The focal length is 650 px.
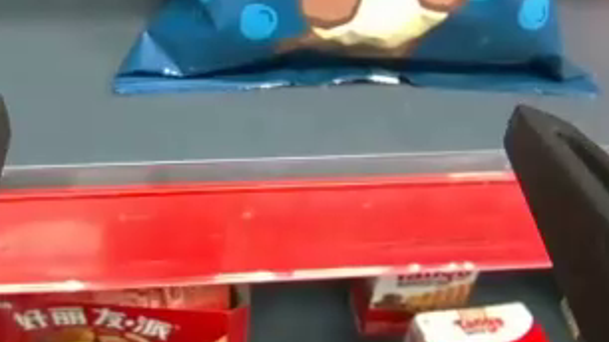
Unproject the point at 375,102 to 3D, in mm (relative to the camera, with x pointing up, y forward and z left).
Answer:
(30, 287, -29)

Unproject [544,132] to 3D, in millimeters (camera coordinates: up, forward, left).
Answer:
(7, 118, -40)

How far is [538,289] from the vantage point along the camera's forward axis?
74.6 centimetres

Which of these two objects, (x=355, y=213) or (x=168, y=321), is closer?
(x=355, y=213)

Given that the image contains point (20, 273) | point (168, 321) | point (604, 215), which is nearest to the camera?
point (604, 215)

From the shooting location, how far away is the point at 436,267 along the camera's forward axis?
10.88 inches

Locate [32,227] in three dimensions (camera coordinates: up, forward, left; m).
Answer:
(-0.021, 0.233, 0.102)

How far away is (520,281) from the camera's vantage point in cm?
74.6

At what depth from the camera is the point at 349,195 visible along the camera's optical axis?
258mm

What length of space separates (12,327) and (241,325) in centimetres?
20.4

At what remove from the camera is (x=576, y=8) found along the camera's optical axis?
367 millimetres

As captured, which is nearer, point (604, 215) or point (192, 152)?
point (604, 215)

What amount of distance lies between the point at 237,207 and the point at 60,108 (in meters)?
0.086

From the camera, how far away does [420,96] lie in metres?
0.295

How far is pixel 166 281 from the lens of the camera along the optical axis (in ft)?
0.826

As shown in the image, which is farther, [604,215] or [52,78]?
[52,78]

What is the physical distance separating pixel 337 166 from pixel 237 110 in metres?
0.049

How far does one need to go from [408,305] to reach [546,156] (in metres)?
0.561

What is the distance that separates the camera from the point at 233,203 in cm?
24.7

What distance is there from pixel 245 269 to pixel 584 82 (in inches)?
6.97

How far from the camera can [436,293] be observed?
651 mm

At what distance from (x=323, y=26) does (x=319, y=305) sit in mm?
472

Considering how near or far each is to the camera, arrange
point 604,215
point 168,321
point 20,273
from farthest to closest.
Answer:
1. point 168,321
2. point 20,273
3. point 604,215
